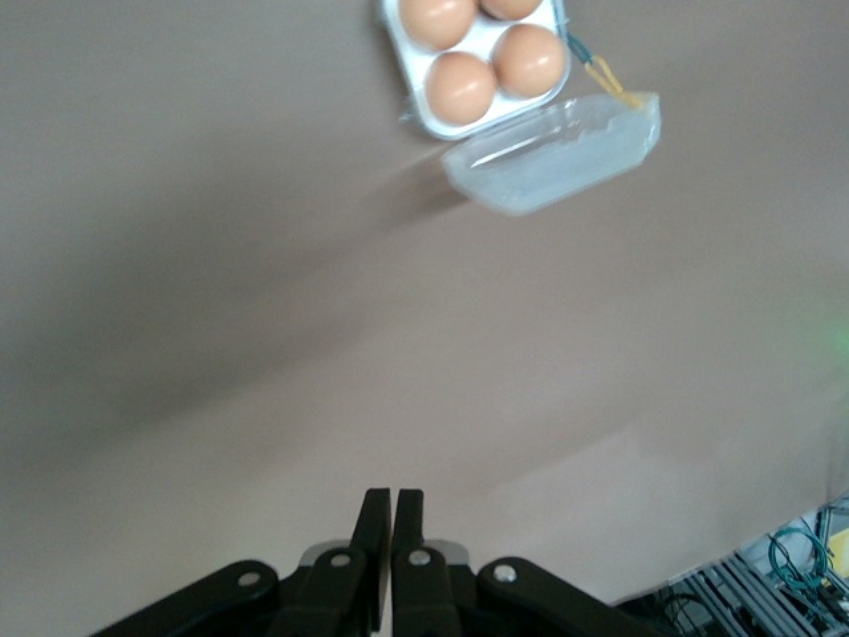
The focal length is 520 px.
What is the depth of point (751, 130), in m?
0.417
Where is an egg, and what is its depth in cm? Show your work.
Location: (460, 86)
Edges: (443, 121), (476, 56)
Apparent size = √((476 - 443)² + (121 - 56)²) = 73 px
Actual size ≈ 4.0 cm
Depth = focal length · actual size / apparent size = 520 · 4.0 / 73 = 28.5 cm
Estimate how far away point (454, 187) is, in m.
0.374
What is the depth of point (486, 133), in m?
0.319
